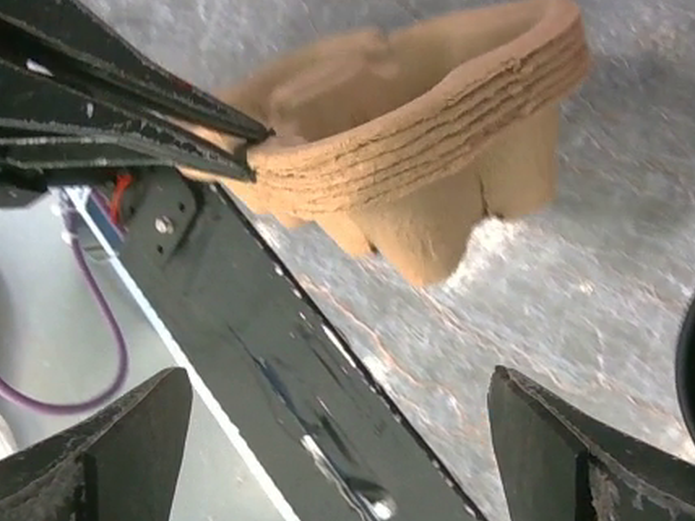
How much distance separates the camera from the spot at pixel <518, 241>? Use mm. 298
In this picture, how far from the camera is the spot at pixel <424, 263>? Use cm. 19.4
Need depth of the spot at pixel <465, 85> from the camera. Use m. 0.160
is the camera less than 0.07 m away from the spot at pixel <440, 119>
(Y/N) N
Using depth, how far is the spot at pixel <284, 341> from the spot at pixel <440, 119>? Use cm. 26.0
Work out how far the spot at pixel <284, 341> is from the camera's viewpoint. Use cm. 39.6
